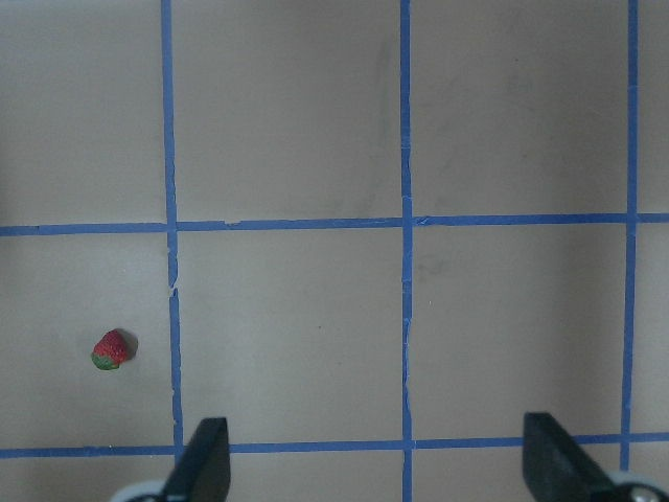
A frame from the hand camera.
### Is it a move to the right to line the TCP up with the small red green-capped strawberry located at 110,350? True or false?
false

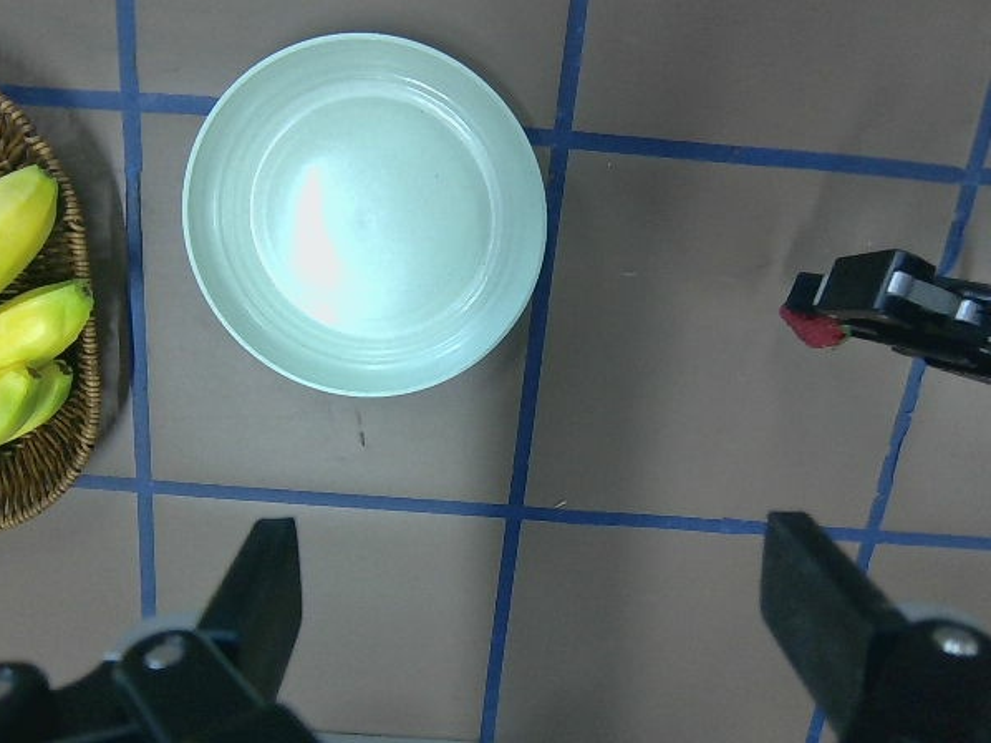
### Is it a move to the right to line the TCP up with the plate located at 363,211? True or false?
false

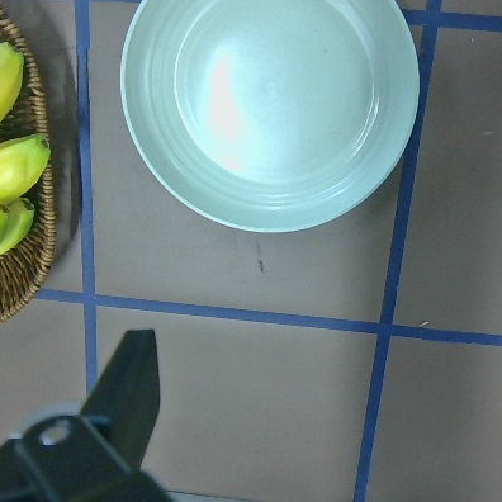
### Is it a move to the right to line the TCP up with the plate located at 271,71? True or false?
false

